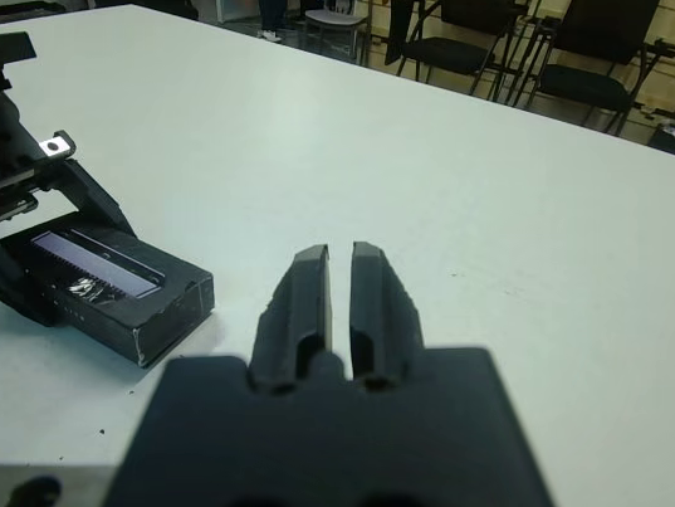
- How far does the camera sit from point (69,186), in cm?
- around 22.1 centimetres
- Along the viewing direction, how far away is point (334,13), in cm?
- around 252.9 centimetres
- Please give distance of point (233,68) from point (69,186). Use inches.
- around 16.0 inches
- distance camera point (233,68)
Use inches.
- around 21.9 inches
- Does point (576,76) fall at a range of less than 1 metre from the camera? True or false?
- false
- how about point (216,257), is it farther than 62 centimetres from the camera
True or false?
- false
